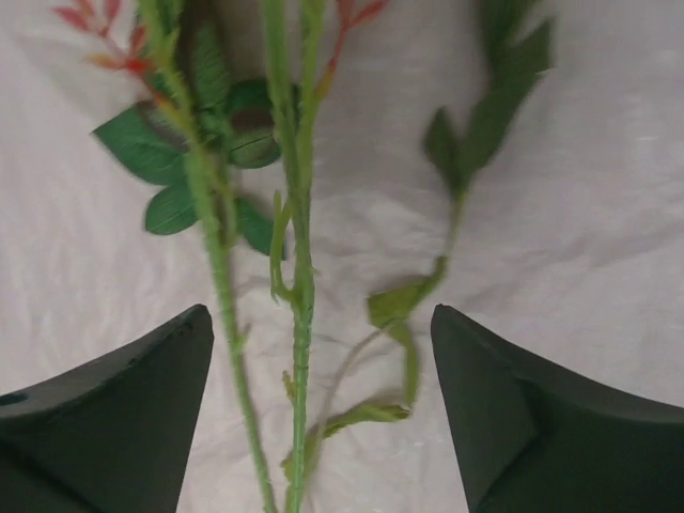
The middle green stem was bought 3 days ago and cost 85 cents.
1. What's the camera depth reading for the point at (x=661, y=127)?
approx. 152 mm
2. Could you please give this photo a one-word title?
Stems
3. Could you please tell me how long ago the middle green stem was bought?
3 days ago
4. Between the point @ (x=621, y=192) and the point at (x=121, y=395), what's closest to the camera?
the point at (x=121, y=395)
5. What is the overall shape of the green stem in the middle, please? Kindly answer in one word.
Long
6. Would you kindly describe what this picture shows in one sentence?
Several green plant stems with leaves and a few reddish sprigs lie on a pale, wrinkled surface, with two dark gripper fingers at the lower edges.
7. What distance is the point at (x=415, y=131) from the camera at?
approx. 170 mm
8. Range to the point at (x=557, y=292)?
approx. 182 mm
